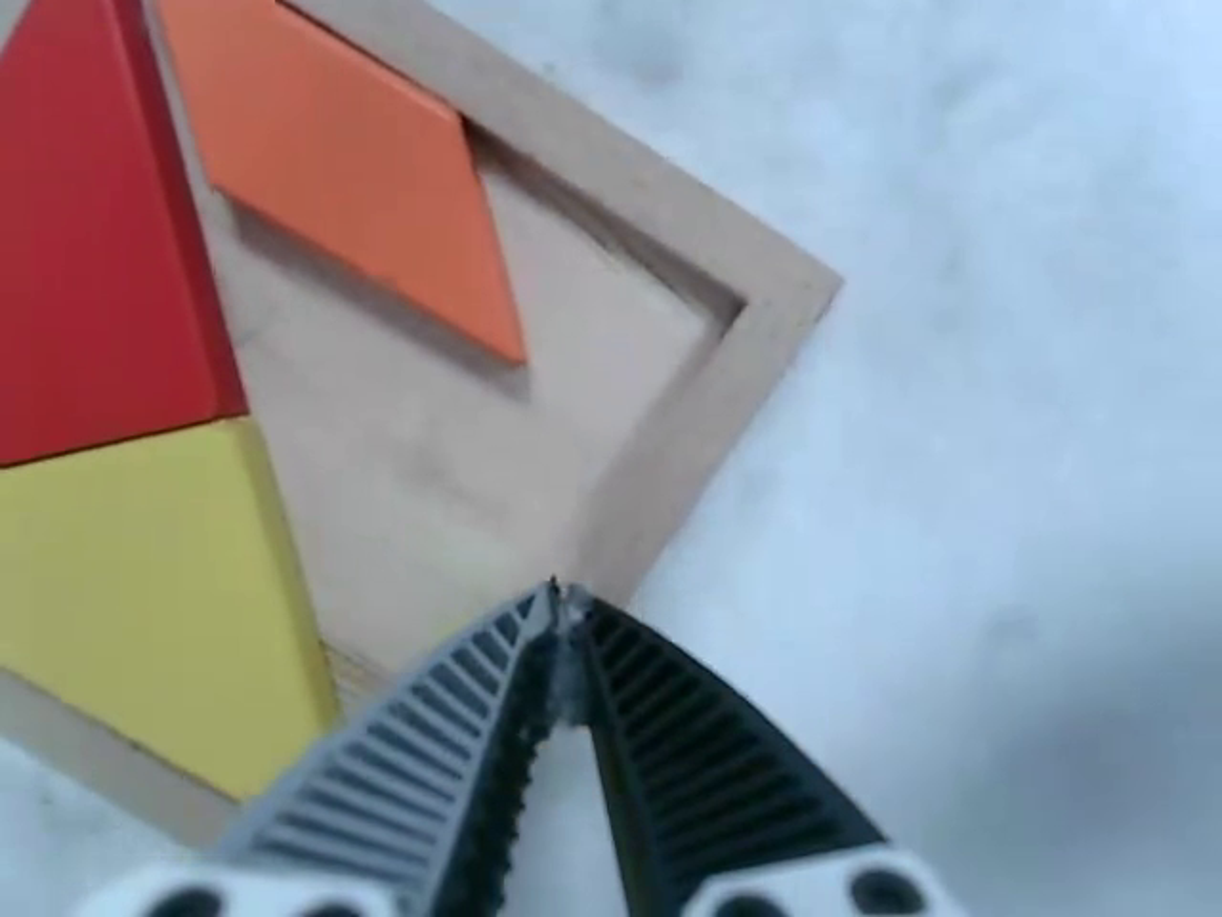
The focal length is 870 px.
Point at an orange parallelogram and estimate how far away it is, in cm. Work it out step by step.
Location: (352, 165)
Opposite edges: (303, 243), (405, 78)
Size in pixels = √((405 - 303)² + (243 - 78)²) = 194 px
Real size ≈ 2.5 cm
Distance from the camera = focal length · real size / size in pixels = 870 · 2.5 / 194 = 11.2 cm
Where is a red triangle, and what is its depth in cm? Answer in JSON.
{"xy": [96, 230], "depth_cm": 11.3}
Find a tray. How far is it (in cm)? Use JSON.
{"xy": [755, 337], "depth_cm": 11.5}
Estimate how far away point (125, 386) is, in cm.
11.6
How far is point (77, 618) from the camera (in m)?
0.122
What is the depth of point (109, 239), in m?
0.113
